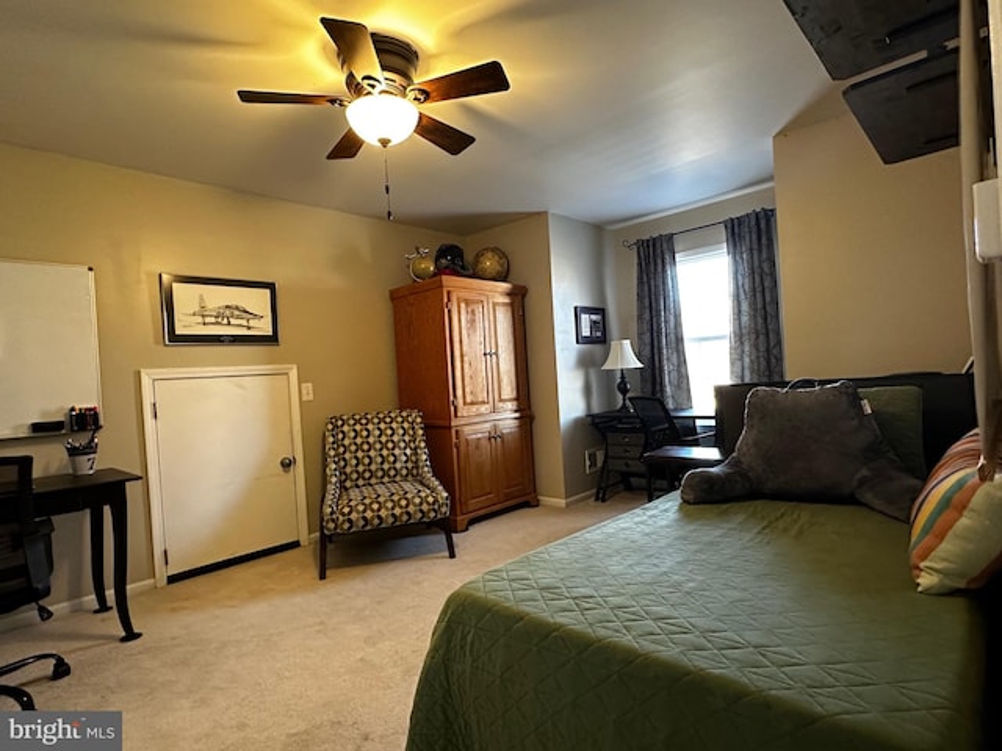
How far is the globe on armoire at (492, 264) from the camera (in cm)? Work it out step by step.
Edges: (470, 264), (510, 264)
True size ≈ 34.1 cm
Size in the image = 510 - 470 = 40 px
Focal length ≈ 510 px
Depth = focal length × true size / size in the image = 510 × 34.1 / 40 = 434.8 cm
